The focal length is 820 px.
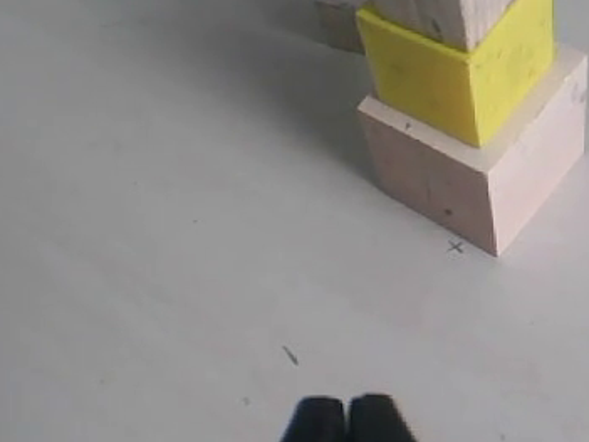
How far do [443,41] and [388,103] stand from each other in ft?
0.232

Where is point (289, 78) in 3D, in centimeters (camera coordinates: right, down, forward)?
(-0.3, -9.4, 54.5)

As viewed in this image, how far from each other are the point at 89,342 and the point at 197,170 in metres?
0.124

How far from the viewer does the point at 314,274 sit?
0.464 meters

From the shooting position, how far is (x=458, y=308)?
43.0 centimetres

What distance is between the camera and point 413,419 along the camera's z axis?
0.407 metres

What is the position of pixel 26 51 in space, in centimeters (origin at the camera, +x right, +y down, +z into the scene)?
(-19.8, -12.5, 62.8)

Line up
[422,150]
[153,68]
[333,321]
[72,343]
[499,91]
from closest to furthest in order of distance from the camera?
[499,91] < [422,150] < [333,321] < [72,343] < [153,68]

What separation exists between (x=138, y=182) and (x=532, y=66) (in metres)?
0.267

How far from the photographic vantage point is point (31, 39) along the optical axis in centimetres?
63.3

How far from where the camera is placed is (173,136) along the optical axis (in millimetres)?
545

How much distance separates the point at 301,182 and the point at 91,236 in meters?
0.135

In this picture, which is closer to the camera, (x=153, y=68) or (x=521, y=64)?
(x=521, y=64)

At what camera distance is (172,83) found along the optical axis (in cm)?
57.1

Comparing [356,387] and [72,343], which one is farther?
[72,343]

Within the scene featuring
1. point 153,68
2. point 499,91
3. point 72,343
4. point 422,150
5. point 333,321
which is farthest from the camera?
point 153,68

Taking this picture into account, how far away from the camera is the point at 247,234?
1.609ft

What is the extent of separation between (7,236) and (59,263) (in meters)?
0.047

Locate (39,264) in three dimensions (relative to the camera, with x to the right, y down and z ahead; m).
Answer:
(-0.157, 0.027, 0.520)

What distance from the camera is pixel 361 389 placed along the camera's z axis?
42.2 centimetres

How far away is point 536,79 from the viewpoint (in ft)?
1.254

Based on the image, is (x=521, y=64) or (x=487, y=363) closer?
(x=521, y=64)

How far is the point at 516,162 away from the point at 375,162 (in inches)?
3.44
